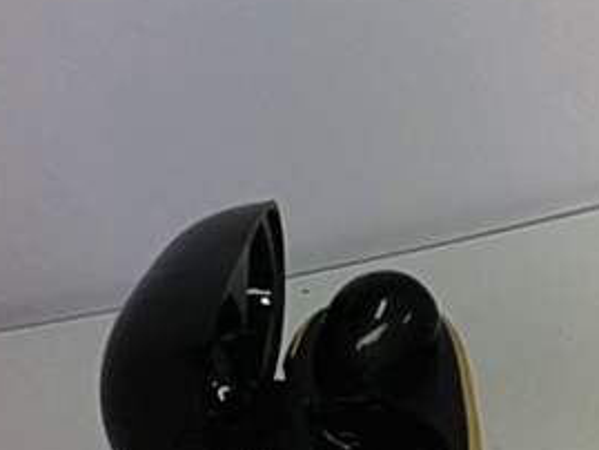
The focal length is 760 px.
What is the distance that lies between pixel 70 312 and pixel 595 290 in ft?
1.548

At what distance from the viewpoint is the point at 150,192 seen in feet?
2.043

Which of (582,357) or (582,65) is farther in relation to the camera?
(582,65)

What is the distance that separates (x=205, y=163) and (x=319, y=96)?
11.2 cm

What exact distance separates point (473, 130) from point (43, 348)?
441 millimetres

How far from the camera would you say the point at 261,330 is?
0.097 metres

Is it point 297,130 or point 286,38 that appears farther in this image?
point 297,130

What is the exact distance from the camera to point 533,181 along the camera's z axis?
2.555ft

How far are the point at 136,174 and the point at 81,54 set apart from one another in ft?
0.367

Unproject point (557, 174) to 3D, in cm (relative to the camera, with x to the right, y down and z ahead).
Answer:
(28.0, -5.3, 78.9)

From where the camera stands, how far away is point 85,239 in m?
0.620

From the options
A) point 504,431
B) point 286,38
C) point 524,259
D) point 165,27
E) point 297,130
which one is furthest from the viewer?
point 524,259

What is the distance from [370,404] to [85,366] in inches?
20.45

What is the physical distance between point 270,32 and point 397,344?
53.0 centimetres

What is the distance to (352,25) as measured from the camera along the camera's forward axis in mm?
617

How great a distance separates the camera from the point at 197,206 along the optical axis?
0.644 meters

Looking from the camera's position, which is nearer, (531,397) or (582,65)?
(531,397)

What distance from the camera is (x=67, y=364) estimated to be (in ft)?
1.869

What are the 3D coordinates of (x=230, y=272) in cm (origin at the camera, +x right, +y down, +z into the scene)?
(-0.9, 0.6, 9.3)

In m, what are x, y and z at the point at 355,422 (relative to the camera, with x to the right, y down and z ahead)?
(0.006, 0.023, 0.087)

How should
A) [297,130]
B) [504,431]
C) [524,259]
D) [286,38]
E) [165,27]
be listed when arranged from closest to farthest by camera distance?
[504,431] → [165,27] → [286,38] → [297,130] → [524,259]

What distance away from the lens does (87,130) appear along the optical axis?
0.576 m

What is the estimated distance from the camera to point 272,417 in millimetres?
91
